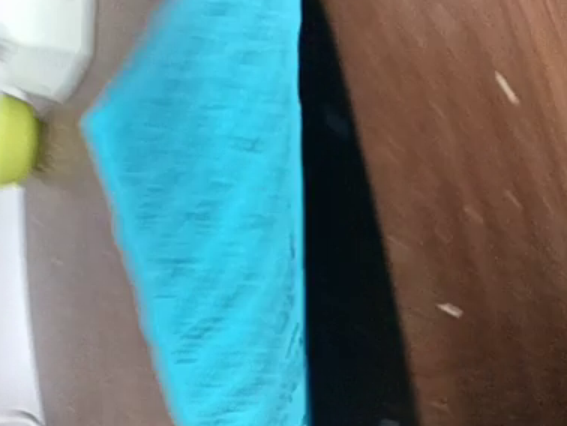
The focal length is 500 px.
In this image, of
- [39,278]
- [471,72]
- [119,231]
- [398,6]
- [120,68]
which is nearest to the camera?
[471,72]

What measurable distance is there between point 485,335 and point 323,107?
0.097 metres

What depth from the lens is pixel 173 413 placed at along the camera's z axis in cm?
26.0

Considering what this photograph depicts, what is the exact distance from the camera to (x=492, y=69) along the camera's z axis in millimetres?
130

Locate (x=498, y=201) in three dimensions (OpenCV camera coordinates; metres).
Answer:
(0.058, -0.004, 0.128)

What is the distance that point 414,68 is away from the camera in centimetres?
15.0

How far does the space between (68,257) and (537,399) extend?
1.280ft

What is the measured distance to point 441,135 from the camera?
0.468 feet

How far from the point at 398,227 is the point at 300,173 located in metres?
0.046

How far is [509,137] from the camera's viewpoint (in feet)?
0.413

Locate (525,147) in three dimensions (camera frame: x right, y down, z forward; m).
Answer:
(0.063, -0.018, 0.122)

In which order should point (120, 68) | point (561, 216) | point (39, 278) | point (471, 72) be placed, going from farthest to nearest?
point (39, 278) > point (120, 68) > point (471, 72) > point (561, 216)

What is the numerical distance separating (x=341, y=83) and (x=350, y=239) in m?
0.055

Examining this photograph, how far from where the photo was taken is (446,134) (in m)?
0.141

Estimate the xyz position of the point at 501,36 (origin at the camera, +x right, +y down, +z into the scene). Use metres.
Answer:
(0.060, -0.050, 0.127)

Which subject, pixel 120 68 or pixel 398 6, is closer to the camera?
pixel 398 6

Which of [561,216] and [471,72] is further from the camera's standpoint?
[471,72]

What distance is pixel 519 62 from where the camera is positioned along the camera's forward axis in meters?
0.123

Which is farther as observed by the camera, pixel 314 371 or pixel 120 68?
pixel 120 68

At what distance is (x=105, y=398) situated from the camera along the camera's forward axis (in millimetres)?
343

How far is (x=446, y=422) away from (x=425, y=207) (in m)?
0.064

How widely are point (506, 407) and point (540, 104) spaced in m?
0.082

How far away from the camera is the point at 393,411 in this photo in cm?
15.0
